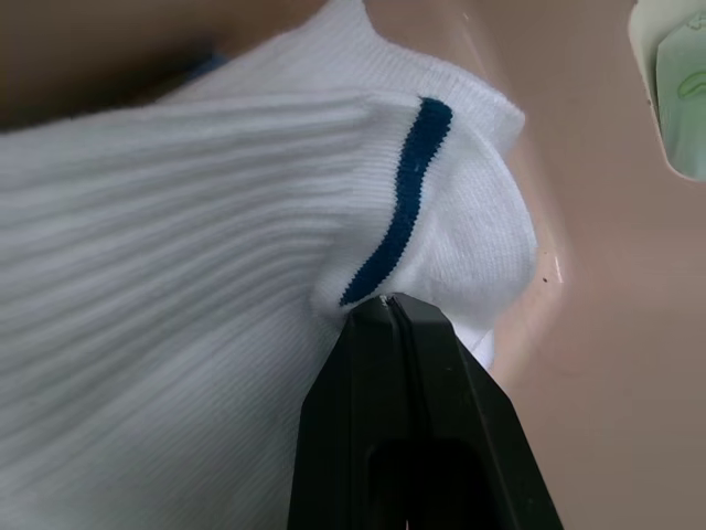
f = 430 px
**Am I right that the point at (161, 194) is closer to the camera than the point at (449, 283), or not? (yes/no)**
yes

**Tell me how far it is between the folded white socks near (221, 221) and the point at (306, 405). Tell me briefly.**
Roughly 31 mm.

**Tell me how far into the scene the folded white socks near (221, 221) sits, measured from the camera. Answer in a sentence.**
The camera is 66 mm from the folded white socks near (221, 221).

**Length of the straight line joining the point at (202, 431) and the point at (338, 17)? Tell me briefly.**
Roughly 79 mm in a straight line.

